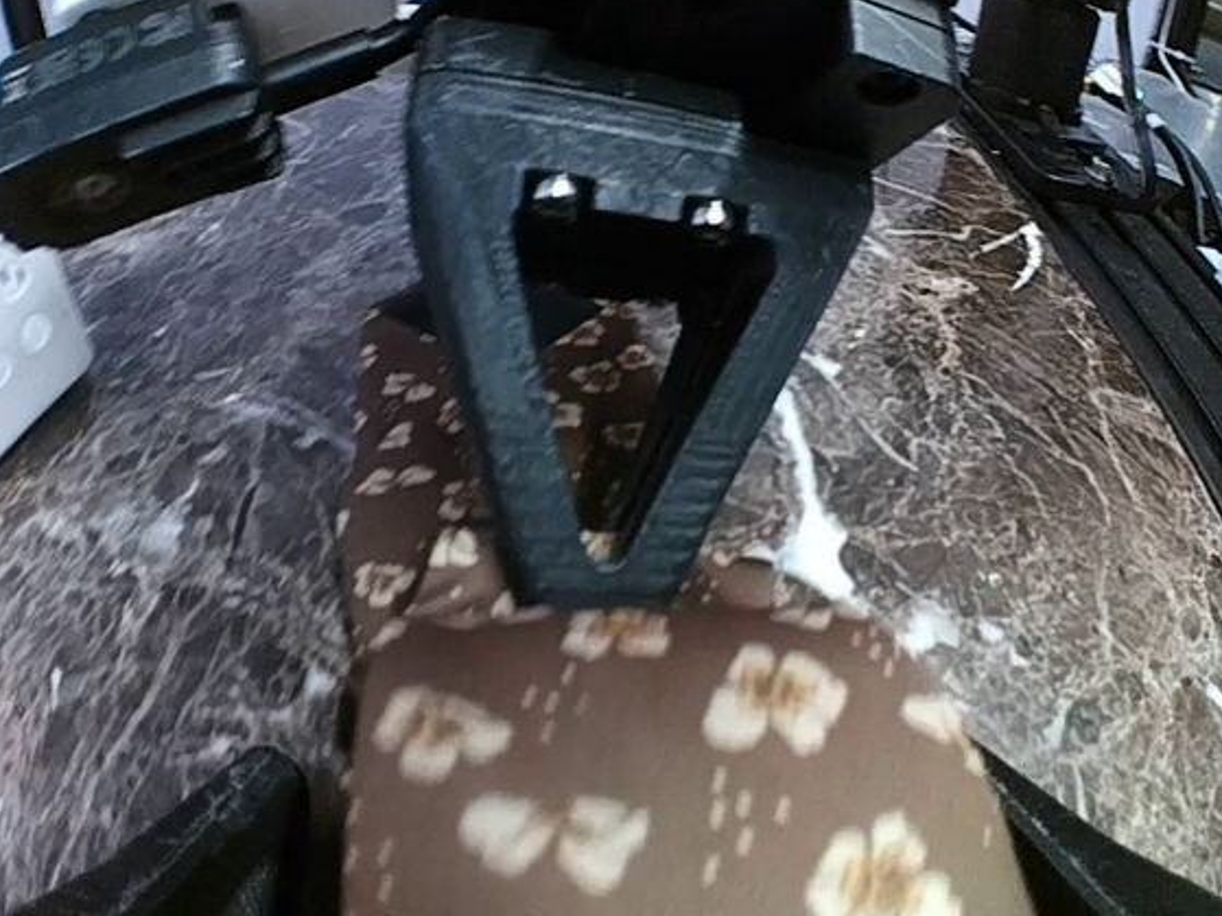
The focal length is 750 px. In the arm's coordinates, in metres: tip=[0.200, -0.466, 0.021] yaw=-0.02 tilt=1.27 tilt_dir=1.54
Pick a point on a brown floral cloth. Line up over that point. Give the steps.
Brown floral cloth: at (731, 753)
Going straight down, the gripper lands at: (608, 818)
Error right in the image ≈ 0.008 m
Error up in the image ≈ -0.011 m (measured parallel to the ground, though from here the point appears above the landing spot)
Image right, in the arm's axes = (cos(yaw), sin(yaw)) = (cos(-0.02), sin(-0.02)) = (1.000, -0.020)
Image up, in the arm's axes = (-sin(yaw), cos(yaw)) = (0.020, 1.000)
Move = error right × image right + error up × image up = 0.008 × (1.000, -0.020) + (-0.011) × (0.020, 1.000) = (0.008, -0.011) m
Goal = tip + move = (0.200, -0.466) + (0.008, -0.011) = (0.208, -0.477) m
Length of the move = √(0.008² + (-0.011)²) = 0.014 m
Lined up to begin with (within 0.02 m)? 0.014 < 0.02, so yes
